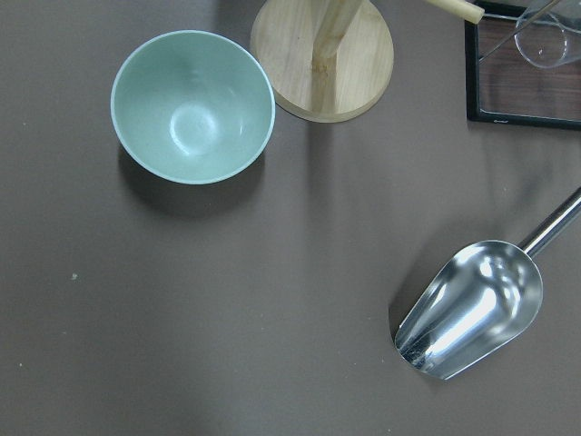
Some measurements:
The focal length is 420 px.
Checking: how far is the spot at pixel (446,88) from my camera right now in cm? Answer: Roughly 45.5 cm from the viewpoint.
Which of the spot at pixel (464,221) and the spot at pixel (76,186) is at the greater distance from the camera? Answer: It would be the spot at pixel (464,221).
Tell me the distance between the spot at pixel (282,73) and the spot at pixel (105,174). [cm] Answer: Straight line: 19.5 cm.
